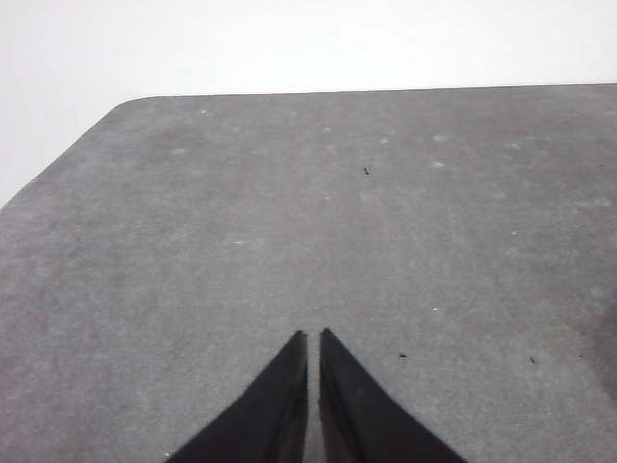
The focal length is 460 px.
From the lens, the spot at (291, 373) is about ten centimetres away.
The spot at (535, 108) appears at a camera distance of sixty-two centimetres.
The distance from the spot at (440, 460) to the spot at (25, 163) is eighty-four centimetres.
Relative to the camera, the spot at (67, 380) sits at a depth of twenty-six centimetres.
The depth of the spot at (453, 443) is twenty-two centimetres.
